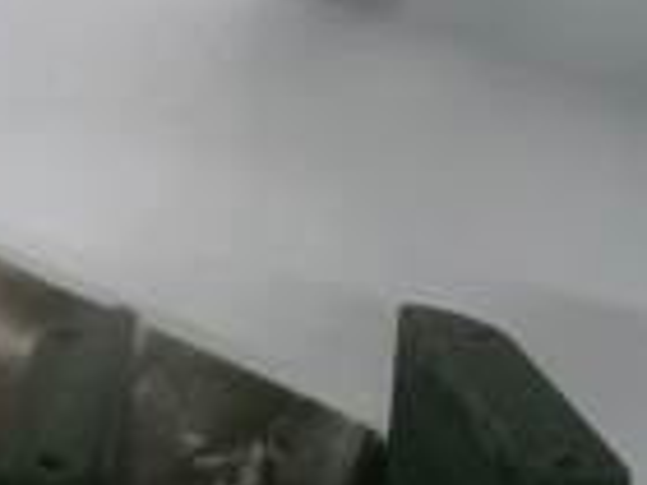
Depth to pixel (x=436, y=163), please. (Unit: mm) A rough figure will do. Return JSON.

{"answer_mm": 140}

Guess how far pixel (x=353, y=288) is from the lens. (Unit: mm) A rough figure will do. Return JSON.

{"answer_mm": 133}

Which has the larger distance to the camera, pixel (x=53, y=182) or pixel (x=413, y=445)? Return JSON.

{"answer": "pixel (x=53, y=182)"}

Camera distance of pixel (x=367, y=237) in mm? A rough figure will do. Return JSON.

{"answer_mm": 136}

What's the z-distance of pixel (x=103, y=99) from the camera in mm? A rough figure will do. Return JSON.

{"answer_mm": 152}

the depth at pixel (x=441, y=256) in mm? A rough figure will do. Return JSON.

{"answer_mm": 134}

